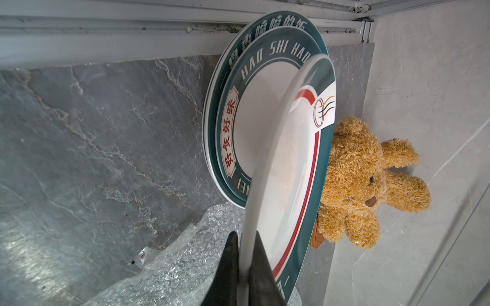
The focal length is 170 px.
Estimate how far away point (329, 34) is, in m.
0.283
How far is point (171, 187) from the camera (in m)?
0.157
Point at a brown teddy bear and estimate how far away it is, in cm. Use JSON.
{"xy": [361, 185], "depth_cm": 23.9}
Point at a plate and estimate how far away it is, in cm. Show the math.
Location: (271, 61)
Endpoints: (220, 174), (293, 27)
Span in the image = √((293 - 220)² + (174 - 27)²) = 164 px
Real span ≈ 14.2 cm
Distance = focal length × real span / span in the image = 170 × 14.2 / 164 = 14.7 cm
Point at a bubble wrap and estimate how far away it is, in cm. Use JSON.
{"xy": [174, 279], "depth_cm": 18.3}
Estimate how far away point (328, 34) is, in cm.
28.1
